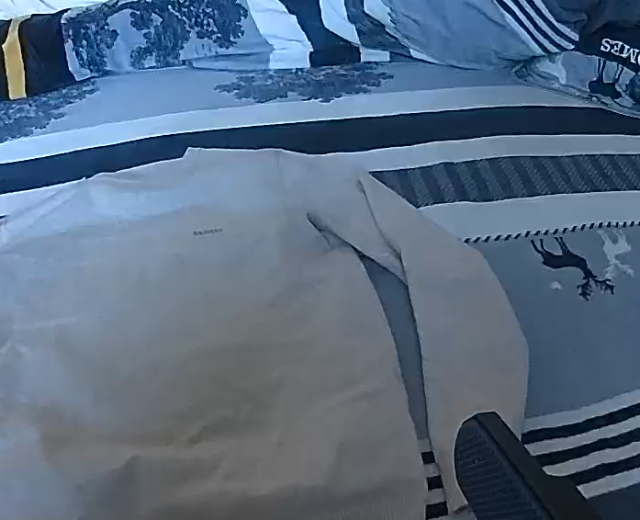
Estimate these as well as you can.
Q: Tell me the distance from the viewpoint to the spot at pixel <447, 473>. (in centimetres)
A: 41.5 cm.
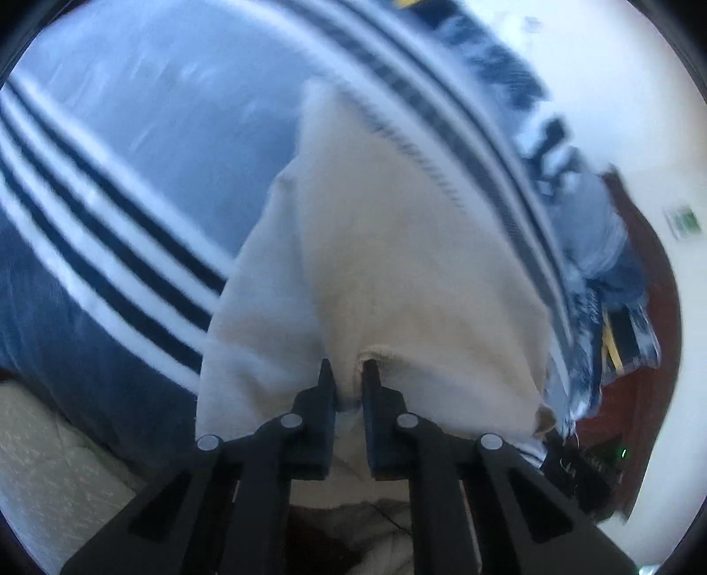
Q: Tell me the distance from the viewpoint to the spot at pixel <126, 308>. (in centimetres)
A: 12.2 cm.
